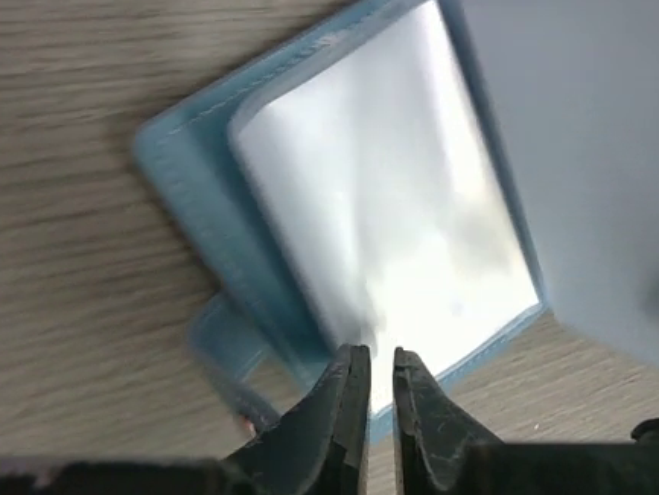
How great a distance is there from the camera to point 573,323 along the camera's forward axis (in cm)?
16.3

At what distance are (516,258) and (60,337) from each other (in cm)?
11.3

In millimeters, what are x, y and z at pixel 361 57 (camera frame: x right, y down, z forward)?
(7, -39, 126)

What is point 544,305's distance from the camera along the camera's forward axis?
172 mm

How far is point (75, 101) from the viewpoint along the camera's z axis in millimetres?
122

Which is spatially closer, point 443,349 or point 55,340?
point 55,340

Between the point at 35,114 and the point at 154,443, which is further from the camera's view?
the point at 154,443

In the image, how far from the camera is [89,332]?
135mm

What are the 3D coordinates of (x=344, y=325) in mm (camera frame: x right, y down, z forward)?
(4, 19, 144)

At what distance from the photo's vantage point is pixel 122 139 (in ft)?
0.415

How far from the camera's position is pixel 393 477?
180mm

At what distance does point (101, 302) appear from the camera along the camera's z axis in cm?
13.4

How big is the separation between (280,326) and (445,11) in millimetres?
80

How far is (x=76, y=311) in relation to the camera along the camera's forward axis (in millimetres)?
133

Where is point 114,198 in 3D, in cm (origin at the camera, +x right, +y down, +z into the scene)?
(-4.4, -1.0, 12.9)

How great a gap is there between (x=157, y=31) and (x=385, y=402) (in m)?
0.106

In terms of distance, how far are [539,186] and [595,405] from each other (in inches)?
4.26

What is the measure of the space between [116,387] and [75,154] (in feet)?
0.174

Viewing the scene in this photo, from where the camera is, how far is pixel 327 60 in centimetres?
12.5

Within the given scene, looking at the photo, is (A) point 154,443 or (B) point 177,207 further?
(A) point 154,443
